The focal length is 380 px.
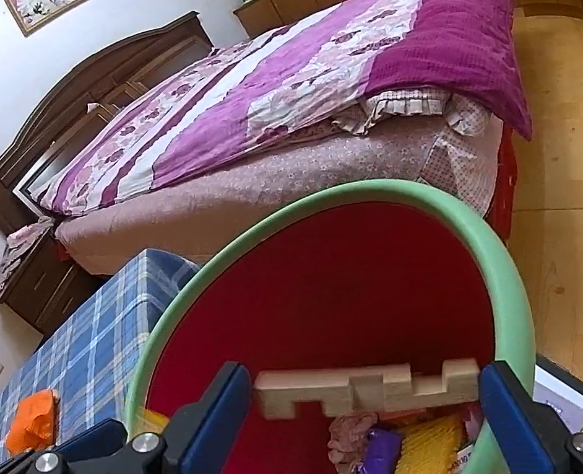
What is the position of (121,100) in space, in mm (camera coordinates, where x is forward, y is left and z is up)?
(2188, 1132, 886)

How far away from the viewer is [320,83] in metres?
0.63

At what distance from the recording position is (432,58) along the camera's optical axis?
0.48 m

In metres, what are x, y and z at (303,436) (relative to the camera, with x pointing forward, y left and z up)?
(0.341, -0.006, -0.196)

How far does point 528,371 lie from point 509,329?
18mm

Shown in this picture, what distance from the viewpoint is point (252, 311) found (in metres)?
0.30

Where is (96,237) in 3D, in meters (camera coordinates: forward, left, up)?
(1.309, 0.747, 0.011)

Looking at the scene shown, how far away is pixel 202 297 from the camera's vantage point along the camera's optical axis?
0.927 ft

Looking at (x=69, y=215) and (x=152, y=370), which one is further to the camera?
(x=69, y=215)

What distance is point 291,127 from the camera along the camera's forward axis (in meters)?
0.66

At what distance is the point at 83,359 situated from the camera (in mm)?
372

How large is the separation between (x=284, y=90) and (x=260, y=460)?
2.050ft

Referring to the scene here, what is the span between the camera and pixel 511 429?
7.5cm

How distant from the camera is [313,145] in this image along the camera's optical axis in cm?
64.5

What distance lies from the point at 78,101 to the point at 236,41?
1.62 metres

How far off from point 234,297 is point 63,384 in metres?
0.26

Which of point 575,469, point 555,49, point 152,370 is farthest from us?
point 555,49

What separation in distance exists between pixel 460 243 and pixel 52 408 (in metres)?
0.42

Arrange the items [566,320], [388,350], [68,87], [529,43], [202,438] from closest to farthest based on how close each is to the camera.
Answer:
1. [202,438]
2. [388,350]
3. [566,320]
4. [529,43]
5. [68,87]

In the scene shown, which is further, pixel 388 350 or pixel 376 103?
pixel 376 103

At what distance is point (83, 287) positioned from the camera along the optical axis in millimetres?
1728

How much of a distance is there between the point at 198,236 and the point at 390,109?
1.850 ft

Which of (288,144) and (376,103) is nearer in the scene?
(376,103)
